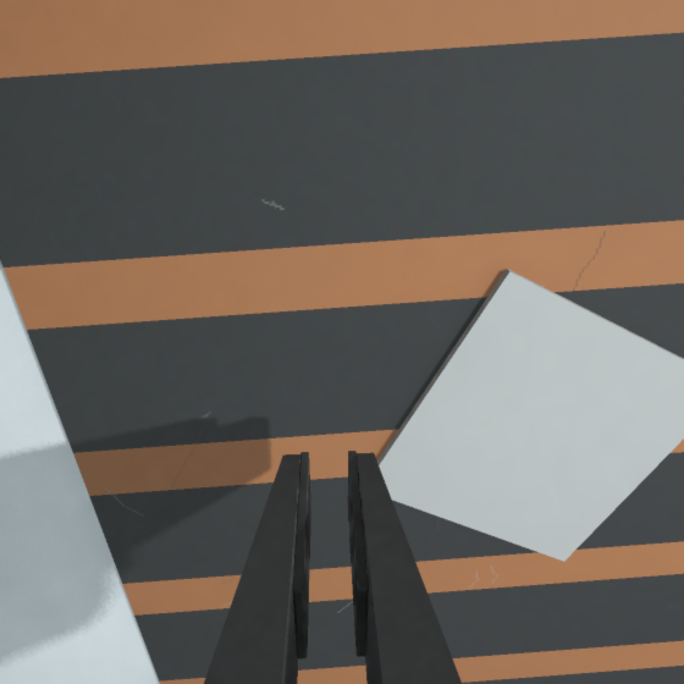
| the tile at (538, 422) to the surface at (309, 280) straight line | 2.7in |
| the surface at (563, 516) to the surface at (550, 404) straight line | 1.6in |
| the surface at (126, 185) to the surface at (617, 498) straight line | 5.8in |
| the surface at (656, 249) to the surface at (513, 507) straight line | 3.0in |
